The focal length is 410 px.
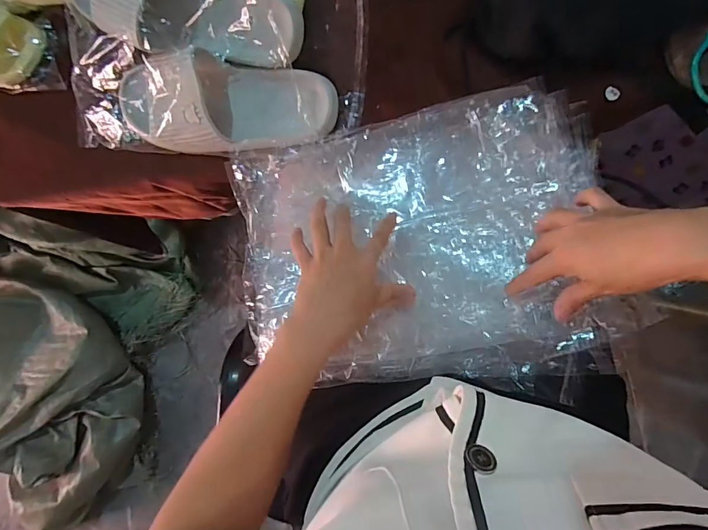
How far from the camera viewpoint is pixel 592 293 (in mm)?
358

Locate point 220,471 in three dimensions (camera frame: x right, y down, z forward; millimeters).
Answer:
(-115, 179, 354)

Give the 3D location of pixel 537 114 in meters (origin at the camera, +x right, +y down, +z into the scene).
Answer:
(0.208, -0.171, 0.462)

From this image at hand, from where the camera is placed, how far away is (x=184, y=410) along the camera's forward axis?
44.20 inches

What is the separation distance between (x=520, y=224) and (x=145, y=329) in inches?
39.34

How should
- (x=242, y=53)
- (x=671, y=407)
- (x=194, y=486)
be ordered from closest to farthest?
(x=194, y=486) < (x=242, y=53) < (x=671, y=407)

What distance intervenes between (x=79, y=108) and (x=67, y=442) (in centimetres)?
89.1

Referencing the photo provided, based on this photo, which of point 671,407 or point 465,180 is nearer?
point 465,180

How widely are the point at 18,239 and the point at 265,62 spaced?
2.990ft

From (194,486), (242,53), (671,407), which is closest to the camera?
(194,486)

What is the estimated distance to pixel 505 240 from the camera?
473 millimetres

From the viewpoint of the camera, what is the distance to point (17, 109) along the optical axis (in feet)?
1.936

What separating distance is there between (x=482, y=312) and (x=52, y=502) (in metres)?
1.213

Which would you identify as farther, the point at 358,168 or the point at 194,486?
the point at 358,168

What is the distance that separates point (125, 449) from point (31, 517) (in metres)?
0.295

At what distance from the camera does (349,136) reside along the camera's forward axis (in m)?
0.507

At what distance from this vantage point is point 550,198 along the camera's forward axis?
18.18 inches

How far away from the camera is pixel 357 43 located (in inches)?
19.43

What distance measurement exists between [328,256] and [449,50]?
32.4cm

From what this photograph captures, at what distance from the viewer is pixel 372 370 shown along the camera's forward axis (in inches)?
16.93

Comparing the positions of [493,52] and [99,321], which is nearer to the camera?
[493,52]

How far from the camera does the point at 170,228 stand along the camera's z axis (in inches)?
41.92

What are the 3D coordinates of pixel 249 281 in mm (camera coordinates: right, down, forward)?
(-131, 20, 513)
